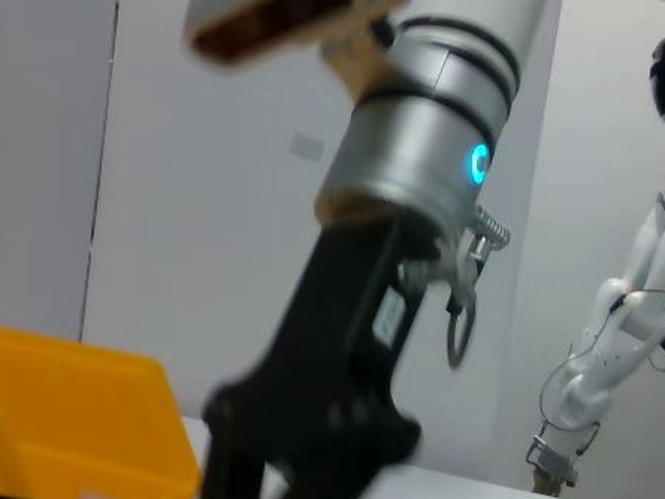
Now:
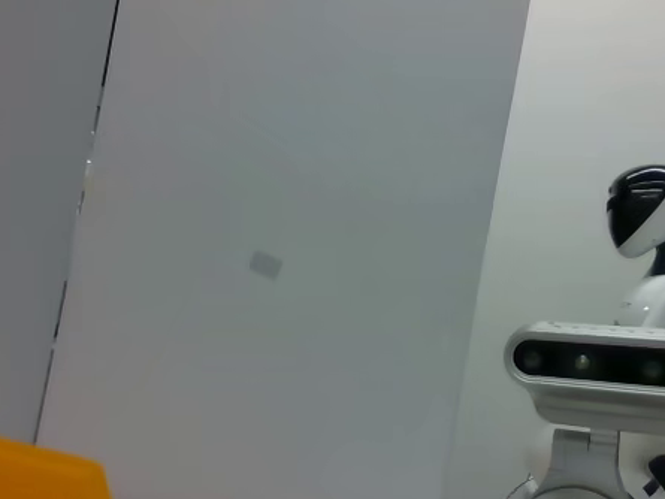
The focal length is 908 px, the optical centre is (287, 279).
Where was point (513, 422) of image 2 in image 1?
[551, 302]
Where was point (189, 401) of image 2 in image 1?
[234, 293]
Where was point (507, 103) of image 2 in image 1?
out of view
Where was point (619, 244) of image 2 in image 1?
[663, 112]
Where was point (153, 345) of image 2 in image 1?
[194, 238]
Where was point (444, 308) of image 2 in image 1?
[500, 184]
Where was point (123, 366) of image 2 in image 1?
[164, 261]
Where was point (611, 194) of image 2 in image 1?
[655, 60]
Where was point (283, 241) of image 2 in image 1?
[325, 121]
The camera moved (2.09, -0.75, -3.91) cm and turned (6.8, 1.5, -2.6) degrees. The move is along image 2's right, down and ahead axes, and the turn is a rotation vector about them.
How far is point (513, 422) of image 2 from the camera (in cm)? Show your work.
In image 1: (551, 302)
Lens distortion: small
Without the rotation = (551, 302) rotated by (-6.8, -1.5, 2.6) degrees = (524, 422)
Parallax in x = 524 - 513 = 11 px
Pixels from centre = 524 - 287 = 237 px
Depth = (focal length · move right - pixels from centre · move ahead) / parallax = (908 · 2.09 - 237 · (-3.91)) / 11 = (1897.72 - (-926.67)) / 11 = 2824.39 / 11 = 256.8 cm
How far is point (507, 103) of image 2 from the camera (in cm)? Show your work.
In image 1: out of view, so can't triangulate
Depth ≈ 84.8 cm
